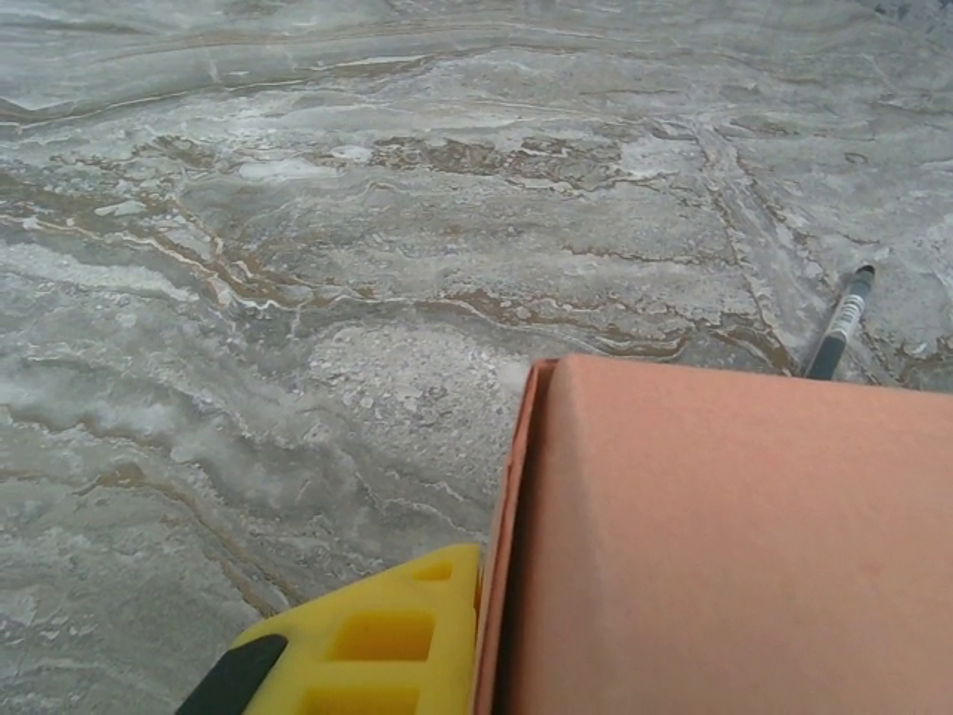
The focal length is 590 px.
**Question:** Up or down, going by the wrist camera, to point the end effector at the box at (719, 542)? Use a full sentence.
**Answer:** Going by the hand-eye camera, the hand must shift toward the box up.

**Question:** the depth at the box? Use a full sentence.
**Answer:** The distance between the lens and the box is 5.5 centimetres.

**Question:** Determine the left-right offset of the box from the fingertips. Use a full sentence.
**Answer:** The sideways correction needed to align the end effector with the box is 2.2 centimetres to the right.

